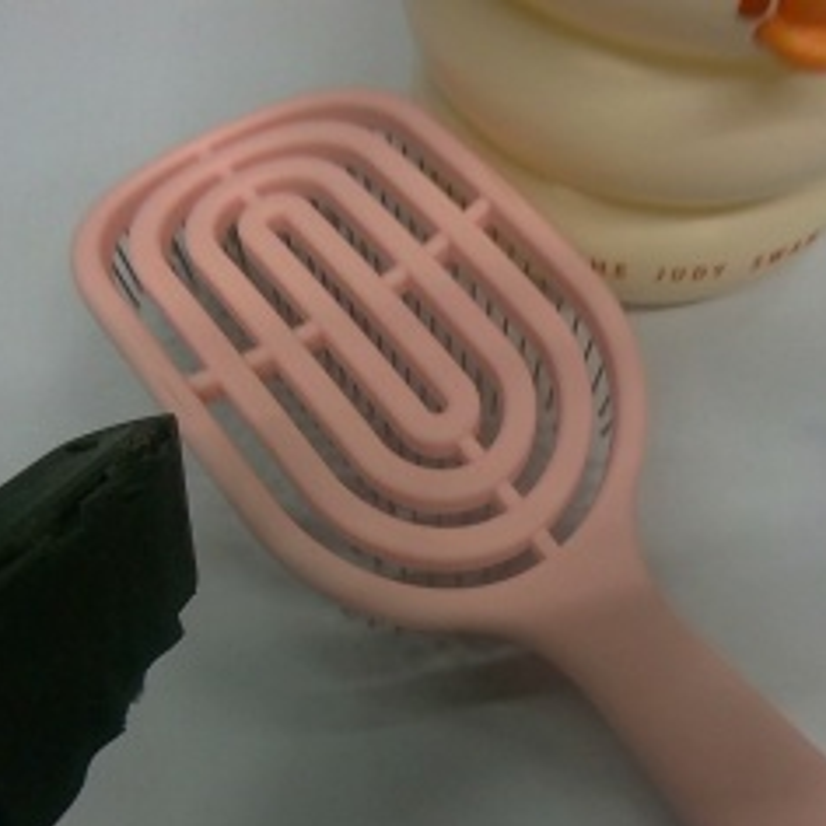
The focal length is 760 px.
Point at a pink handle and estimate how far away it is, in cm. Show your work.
Pixel: (747, 778)
Edges: (666, 794), (758, 698)
Span in the image = √((758 - 666)² + (794 - 698)²) = 133 px
Physical span ≈ 2.0 cm
Depth = focal length · physical span / span in the image = 760 · 2.0 / 133 = 11.4 cm
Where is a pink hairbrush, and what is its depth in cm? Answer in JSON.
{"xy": [351, 309], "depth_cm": 13.8}
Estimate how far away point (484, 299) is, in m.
0.138
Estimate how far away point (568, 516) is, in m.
0.134
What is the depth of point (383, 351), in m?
0.135
